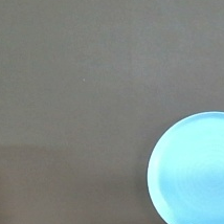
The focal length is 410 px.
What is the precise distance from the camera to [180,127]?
56.0 cm

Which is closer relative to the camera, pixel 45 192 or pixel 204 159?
pixel 204 159

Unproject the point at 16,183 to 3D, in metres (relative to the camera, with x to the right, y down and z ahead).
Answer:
(-0.139, 0.107, 0.617)

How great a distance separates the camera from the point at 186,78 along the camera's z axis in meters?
0.565

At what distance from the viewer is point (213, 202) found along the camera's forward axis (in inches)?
21.95

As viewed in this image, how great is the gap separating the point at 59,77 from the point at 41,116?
0.062m

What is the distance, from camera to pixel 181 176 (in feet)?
1.849

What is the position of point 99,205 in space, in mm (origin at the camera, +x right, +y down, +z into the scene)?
(-17, 138, 594)

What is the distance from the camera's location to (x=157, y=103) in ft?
1.881

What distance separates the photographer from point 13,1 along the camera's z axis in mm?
609

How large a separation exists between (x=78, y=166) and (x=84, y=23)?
19.9 cm

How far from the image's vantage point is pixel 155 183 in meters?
0.563

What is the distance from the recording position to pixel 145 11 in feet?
1.880

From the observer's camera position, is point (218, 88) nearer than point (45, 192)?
Yes

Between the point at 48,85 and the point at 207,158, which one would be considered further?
the point at 48,85

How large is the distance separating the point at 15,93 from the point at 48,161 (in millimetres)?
107

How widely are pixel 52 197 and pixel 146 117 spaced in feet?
0.598

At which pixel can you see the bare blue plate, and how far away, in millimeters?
[213,175], 556 millimeters
